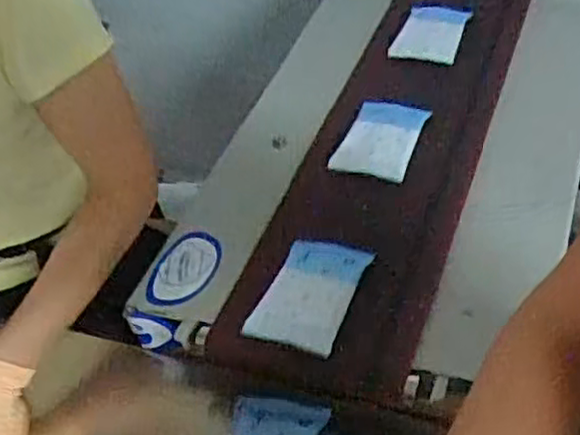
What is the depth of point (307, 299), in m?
0.685
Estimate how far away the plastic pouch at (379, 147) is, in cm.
84.5
